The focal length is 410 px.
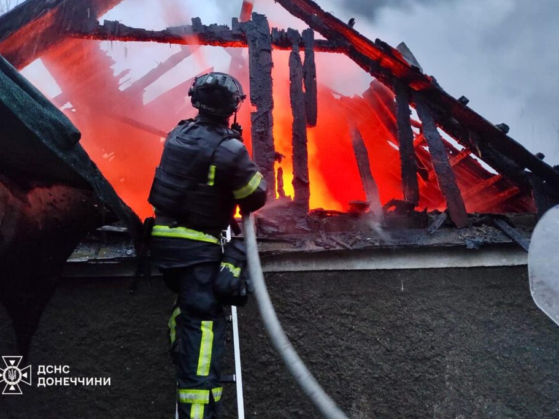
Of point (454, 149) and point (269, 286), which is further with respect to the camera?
point (454, 149)

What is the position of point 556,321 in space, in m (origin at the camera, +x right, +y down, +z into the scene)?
(0.90, 0.37, 1.34)

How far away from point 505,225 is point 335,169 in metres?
2.27

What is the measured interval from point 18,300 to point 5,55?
2.89 m

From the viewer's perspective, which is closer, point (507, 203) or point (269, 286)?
point (269, 286)

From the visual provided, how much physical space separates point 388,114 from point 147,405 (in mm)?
4565

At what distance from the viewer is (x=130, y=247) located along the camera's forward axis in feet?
11.7

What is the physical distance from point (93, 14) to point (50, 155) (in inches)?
126

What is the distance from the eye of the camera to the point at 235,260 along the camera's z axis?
9.43 ft

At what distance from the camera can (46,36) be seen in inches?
184

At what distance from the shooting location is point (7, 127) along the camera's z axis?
7.33 ft

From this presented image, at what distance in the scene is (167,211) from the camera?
2.92m

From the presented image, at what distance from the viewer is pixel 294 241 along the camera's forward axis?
3.80 metres

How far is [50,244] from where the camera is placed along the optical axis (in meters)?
2.98

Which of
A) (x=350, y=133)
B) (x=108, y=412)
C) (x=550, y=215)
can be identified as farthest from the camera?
(x=350, y=133)

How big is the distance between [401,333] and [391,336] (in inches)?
4.2

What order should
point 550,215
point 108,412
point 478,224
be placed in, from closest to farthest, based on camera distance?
point 550,215
point 108,412
point 478,224

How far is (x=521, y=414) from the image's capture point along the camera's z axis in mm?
3794

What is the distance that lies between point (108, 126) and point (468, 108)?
5304 mm

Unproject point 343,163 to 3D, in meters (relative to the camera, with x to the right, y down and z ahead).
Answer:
(0.90, -0.65, 5.75)

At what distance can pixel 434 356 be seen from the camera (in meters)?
3.80

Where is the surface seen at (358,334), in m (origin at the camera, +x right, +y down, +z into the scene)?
(0.72, 1.15, 3.76)

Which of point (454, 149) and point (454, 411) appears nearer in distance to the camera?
point (454, 411)
